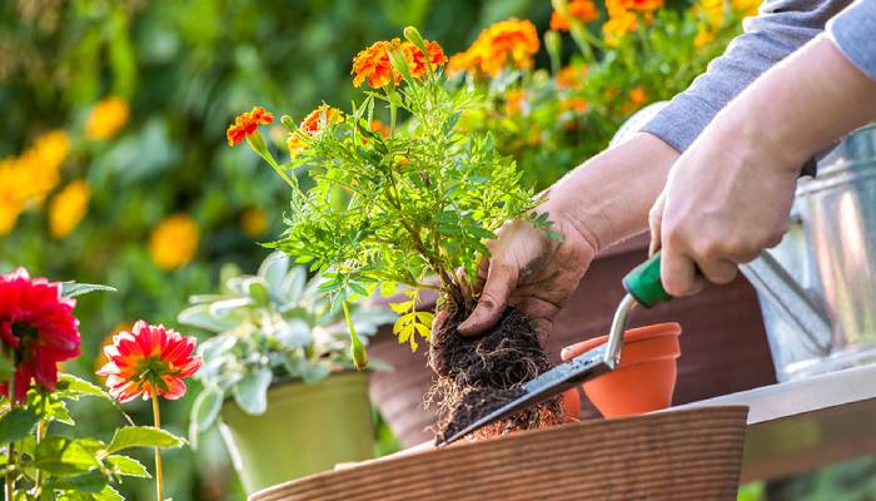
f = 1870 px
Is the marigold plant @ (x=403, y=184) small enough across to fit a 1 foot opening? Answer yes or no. yes
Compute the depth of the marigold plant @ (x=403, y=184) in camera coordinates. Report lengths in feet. 4.2
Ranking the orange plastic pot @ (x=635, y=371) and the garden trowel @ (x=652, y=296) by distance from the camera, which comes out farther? orange plastic pot
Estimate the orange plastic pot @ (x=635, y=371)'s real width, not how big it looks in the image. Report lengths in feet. 0.3
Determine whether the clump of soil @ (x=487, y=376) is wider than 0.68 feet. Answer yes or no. no
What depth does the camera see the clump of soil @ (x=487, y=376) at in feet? 4.2
